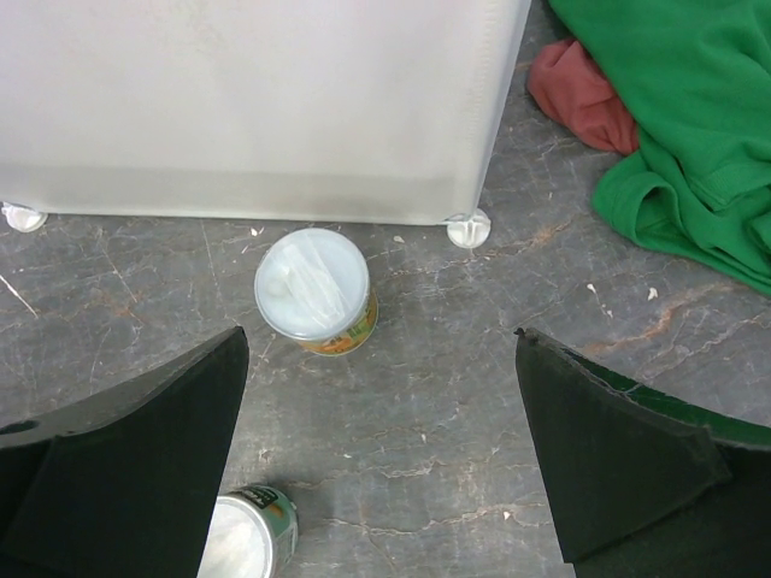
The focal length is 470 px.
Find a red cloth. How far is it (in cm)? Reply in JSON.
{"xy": [569, 84], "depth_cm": 38.0}
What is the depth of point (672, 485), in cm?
6.8
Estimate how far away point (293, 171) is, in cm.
31.9
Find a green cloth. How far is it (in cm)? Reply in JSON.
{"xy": [687, 63], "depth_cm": 34.3}
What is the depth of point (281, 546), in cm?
29.8
